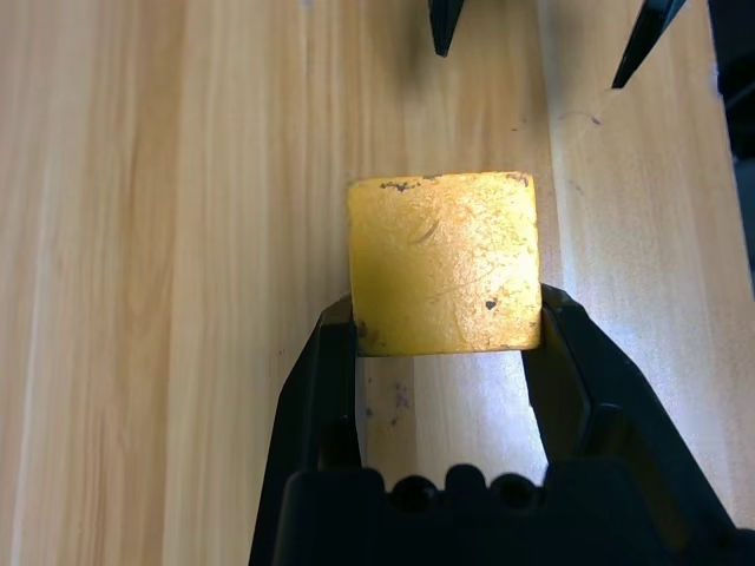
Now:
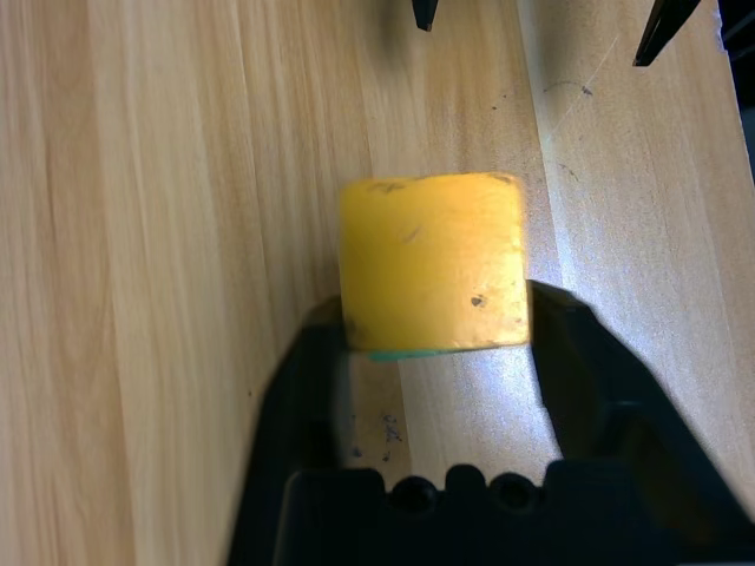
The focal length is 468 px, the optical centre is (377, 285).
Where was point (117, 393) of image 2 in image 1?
[167, 343]
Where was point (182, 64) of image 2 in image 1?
[255, 74]
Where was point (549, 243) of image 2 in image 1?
[554, 247]
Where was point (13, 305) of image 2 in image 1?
[91, 260]
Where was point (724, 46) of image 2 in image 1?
[720, 90]
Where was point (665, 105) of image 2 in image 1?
[664, 137]
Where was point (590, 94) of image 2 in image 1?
[598, 124]
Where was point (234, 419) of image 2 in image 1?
[264, 375]
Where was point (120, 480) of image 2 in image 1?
[161, 419]
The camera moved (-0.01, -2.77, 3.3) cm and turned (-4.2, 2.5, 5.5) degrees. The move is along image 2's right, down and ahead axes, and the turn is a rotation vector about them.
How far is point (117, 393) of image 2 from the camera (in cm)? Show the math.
Match in image 1: (167, 343)
Lens distortion: small
Without the rotation = (167, 343) rotated by (4.2, -2.5, -5.5) degrees = (149, 330)
Disparity in y = 330 − 393 = -63 px
Pixels from centre = 330 − 285 = 45 px
Depth = (focal length × move down − pixels from centre × move ahead) / disparity = (468 × (-2.77) − 45 × 3.3) / (-63) = (-1296.36 − 148.5) / (-63) = -1444.86 / (-63) = 22.9 cm
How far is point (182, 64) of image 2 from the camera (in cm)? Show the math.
Match in image 1: (255, 74)
Lens distortion: small
Without the rotation = (255, 74) rotated by (4.2, -2.5, -5.5) degrees = (206, 43)
Disparity in x = 206 − 182 = 24 px
Pixels from centre = 206 − 377 = -171 px
Depth = (focal length × move right − pixels from centre × move ahead) / disparity = (468 × (-0.01) − (-171) × 3.3) / 24 = (-4.68 − (-564.3)) / 24 = 559.62 / 24 = 23.3 cm
